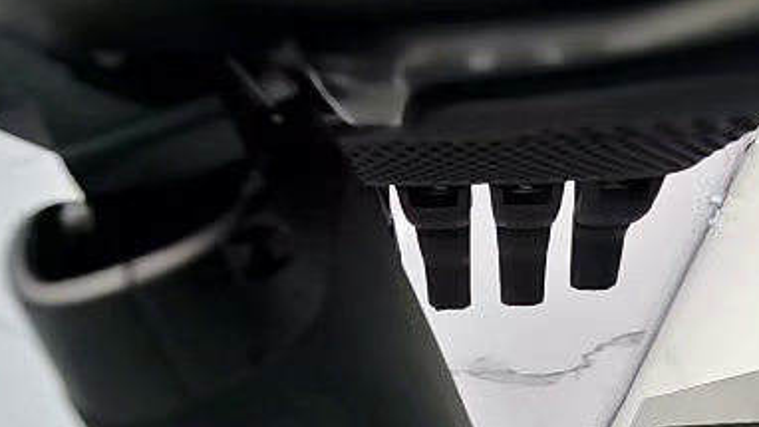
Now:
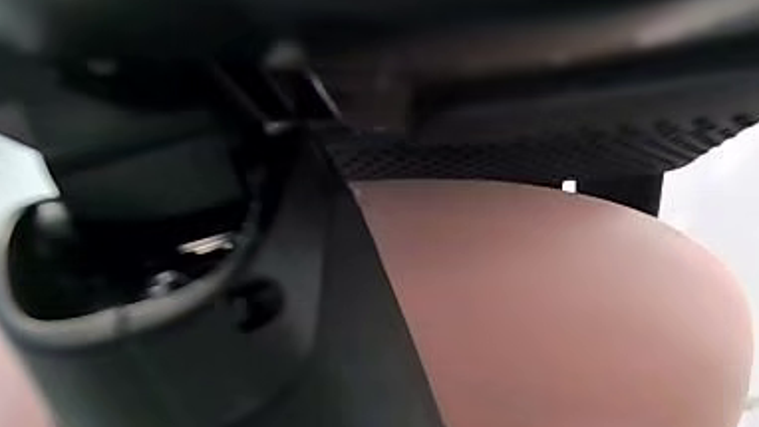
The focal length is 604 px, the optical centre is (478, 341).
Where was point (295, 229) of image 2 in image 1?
on the gripper
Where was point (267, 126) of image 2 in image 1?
on the gripper
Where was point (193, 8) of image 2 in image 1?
on the gripper
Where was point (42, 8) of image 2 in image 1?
on the gripper
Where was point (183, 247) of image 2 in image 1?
moved
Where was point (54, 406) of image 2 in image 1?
on the gripper
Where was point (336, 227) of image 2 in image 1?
on the gripper
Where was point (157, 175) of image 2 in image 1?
on the gripper
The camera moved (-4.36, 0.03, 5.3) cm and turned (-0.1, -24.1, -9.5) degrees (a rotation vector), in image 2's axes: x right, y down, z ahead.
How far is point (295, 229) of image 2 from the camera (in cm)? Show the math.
In image 1: it moves with the camera, so can't triangulate
Depth by eye ≈ 5.2 cm
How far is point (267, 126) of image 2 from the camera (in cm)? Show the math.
In image 1: it moves with the camera, so can't triangulate
Depth by eye ≈ 5.2 cm
